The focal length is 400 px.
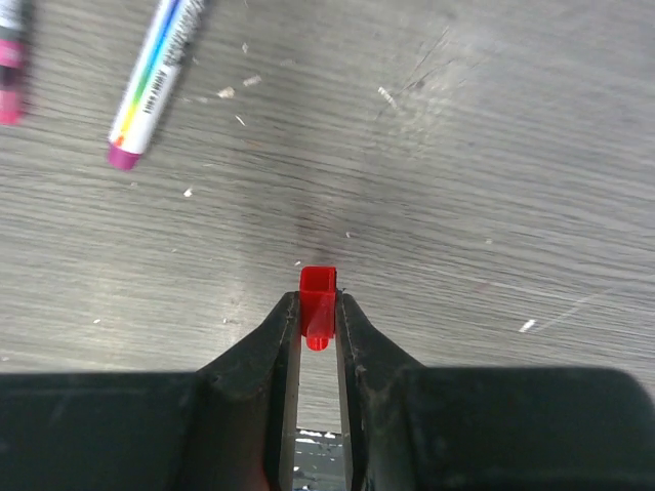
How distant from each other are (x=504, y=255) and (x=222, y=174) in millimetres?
115

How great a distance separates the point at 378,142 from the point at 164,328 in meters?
0.12

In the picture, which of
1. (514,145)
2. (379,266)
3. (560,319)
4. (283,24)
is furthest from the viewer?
(560,319)

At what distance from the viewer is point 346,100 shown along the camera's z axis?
13.0cm

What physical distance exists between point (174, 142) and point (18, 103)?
0.05 meters

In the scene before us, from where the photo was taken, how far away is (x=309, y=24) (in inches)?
4.64

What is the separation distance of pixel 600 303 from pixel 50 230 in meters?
0.23

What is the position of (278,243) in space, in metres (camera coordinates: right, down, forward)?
(-0.019, -0.001, 0.156)

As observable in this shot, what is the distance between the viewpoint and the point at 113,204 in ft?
0.47

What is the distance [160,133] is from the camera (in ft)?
0.43

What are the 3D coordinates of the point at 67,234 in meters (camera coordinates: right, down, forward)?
(-0.099, -0.004, 0.150)

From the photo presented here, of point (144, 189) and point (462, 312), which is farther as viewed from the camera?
point (462, 312)

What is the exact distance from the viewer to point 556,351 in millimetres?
195

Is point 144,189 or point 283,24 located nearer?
point 283,24

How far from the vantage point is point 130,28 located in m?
0.12

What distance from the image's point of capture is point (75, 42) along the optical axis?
0.12 m

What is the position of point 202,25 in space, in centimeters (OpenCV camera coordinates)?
(-3.6, -6.4, 11.7)

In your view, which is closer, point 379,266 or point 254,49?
point 254,49

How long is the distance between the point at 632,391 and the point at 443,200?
0.397 feet

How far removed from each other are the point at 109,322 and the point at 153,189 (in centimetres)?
7.0

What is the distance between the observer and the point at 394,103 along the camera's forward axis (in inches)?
5.15

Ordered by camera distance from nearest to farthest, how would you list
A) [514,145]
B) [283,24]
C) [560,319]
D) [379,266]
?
[283,24] < [514,145] < [379,266] < [560,319]

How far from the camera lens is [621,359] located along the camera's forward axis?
201mm
